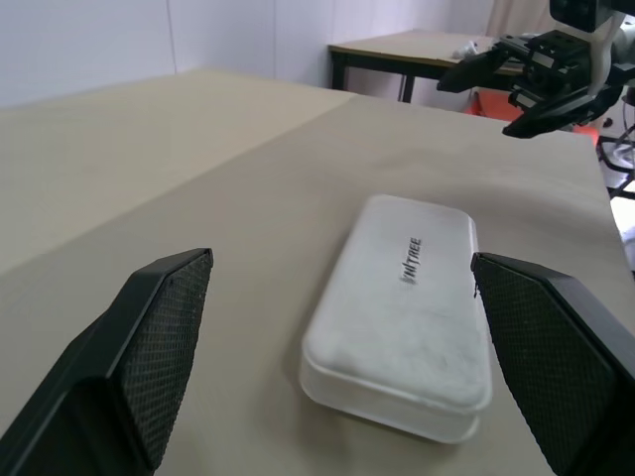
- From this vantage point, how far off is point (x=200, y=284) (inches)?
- 3.7in.
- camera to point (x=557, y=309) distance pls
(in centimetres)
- 6.9cm.
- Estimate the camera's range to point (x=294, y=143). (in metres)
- 0.476m.
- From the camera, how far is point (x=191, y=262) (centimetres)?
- 8.8cm.
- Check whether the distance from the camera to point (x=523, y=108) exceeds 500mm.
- No.
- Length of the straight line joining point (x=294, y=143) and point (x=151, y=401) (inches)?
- 17.2in.
